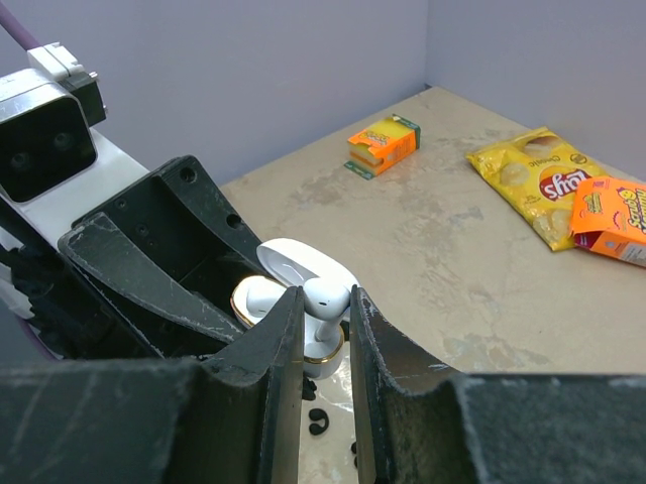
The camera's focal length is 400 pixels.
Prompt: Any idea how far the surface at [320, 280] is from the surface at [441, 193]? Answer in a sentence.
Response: Between the surface at [320, 280] and the surface at [441, 193], the distance is 55 cm.

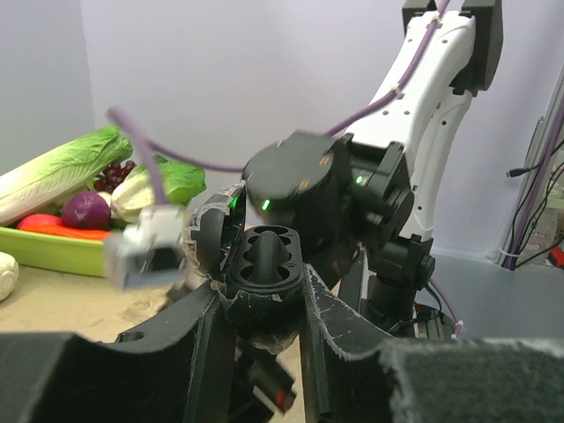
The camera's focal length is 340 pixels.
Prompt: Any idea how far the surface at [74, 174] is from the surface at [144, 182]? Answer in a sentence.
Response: Between the surface at [74, 174] and the surface at [144, 182], the distance is 14 cm.

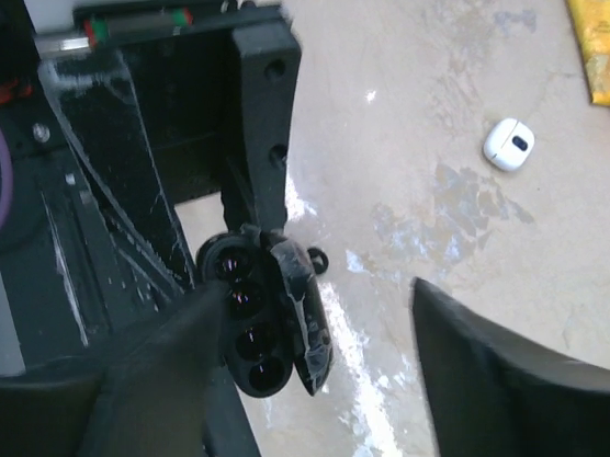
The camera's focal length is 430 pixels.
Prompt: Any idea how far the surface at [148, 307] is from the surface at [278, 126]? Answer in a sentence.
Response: Between the surface at [148, 307] and the surface at [278, 126], the distance is 28 cm.

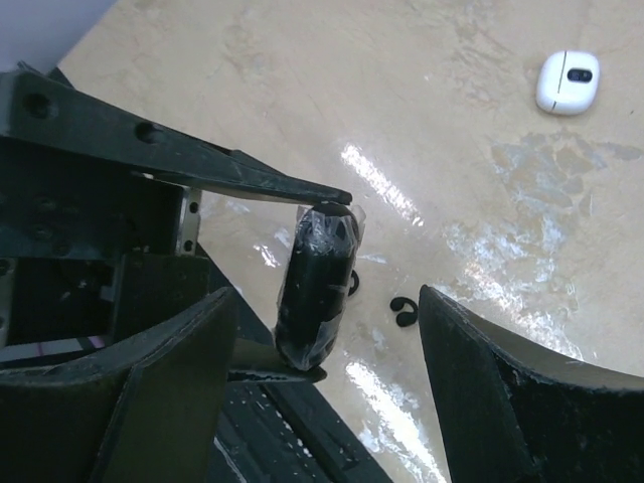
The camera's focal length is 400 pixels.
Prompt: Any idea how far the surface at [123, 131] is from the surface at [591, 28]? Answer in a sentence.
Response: Between the surface at [123, 131] and the surface at [591, 28], the distance is 40 cm.

